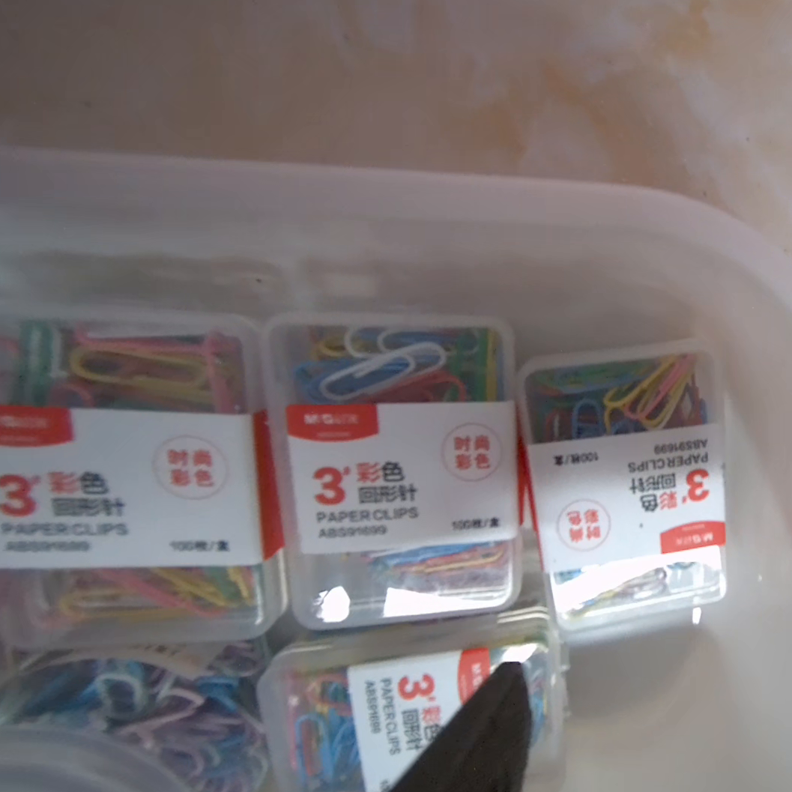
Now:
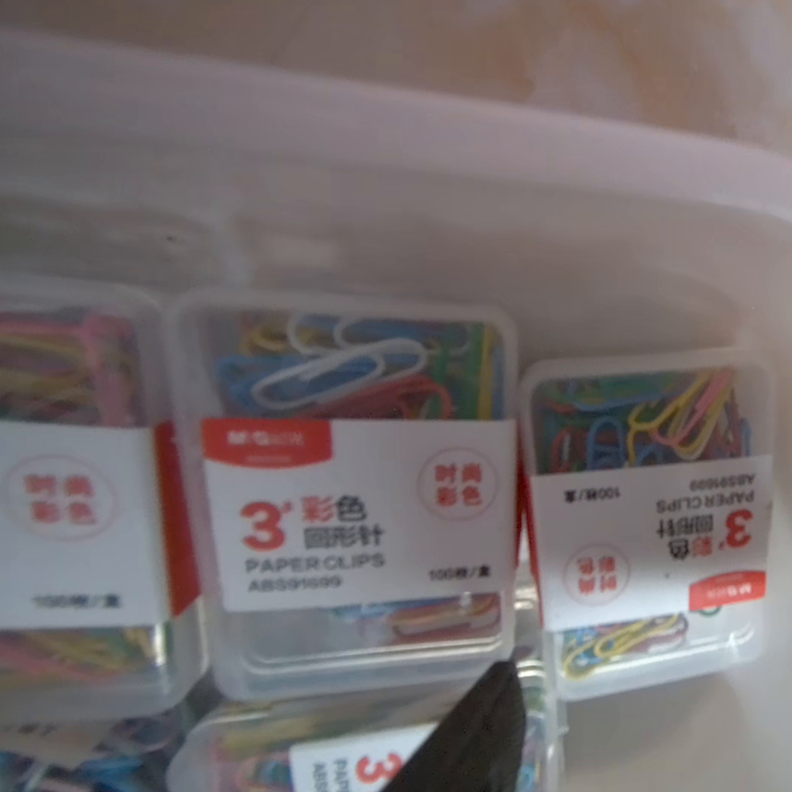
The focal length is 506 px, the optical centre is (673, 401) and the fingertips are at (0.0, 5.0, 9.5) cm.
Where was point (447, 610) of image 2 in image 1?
[467, 556]
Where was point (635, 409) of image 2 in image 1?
[610, 391]
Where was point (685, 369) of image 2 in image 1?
[650, 358]
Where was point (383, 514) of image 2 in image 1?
[416, 476]
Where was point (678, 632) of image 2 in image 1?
[657, 579]
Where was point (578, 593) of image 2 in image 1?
[569, 540]
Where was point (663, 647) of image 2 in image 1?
[646, 592]
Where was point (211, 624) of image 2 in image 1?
[290, 569]
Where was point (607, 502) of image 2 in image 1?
[588, 464]
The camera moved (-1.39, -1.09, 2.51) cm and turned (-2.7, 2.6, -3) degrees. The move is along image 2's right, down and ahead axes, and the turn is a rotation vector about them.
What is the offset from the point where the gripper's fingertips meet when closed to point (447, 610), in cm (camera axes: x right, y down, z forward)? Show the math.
Match in image 1: (467, 556)
Lens distortion: small
With the camera's turn undone = (467, 556) rotated by (2.7, -2.6, 3) degrees = (435, 521)
Parallax in y = 521 - 610 = -89 px
Pixels from centre = 521 - 401 = 120 px
Depth = (focal length · move down - pixels from centre · move ahead) / parallax = (506 · (-1.09) - 120 · 2.51) / (-89) = (-551.54 - 301.2) / (-89) = -852.74 / (-89) = 9.6 cm
Right of the camera ≈ -4.3 cm
Down from the camera ≈ 3.7 cm
Offset = (right, down, depth) - fingertips = (-4.3, 3.7, 9.6) - (0.0, 5.0, 9.5) = (-4.3, -1.3, 0.1) cm
Would the fingertips close on that exact spot? maybe
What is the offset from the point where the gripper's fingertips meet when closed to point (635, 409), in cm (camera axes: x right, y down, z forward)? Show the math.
Match in image 1: (610, 391)
Lens distortion: small
With the camera's turn undone = (610, 391) rotated by (2.7, -2.6, 3) degrees = (588, 363)
Parallax in x = 588 - 635 = -47 px
Pixels from centre = 588 - 673 = -85 px
Depth = (focal length · move right - pixels from centre · move ahead) / parallax = (506 · (-1.39) - (-85) · 2.51) / (-47) = (-703.34 - (-213.35)) / (-47) = -489.99 / (-47) = 10.4 cm
Right of the camera = (x - centre x) · depth / focal length = (635 - 673) · 10.4 / 506 = -0.8 cm
Down from the camera = (y - centre y) · depth / focal length = (409 - 401) · 10.4 / 506 = 0.2 cm
Offset = (right, down, depth) - fingertips = (-0.8, 0.2, 10.4) - (0.0, 5.0, 9.5) = (-0.8, -4.8, 0.9) cm
Would the fingertips close on that exact spot? no
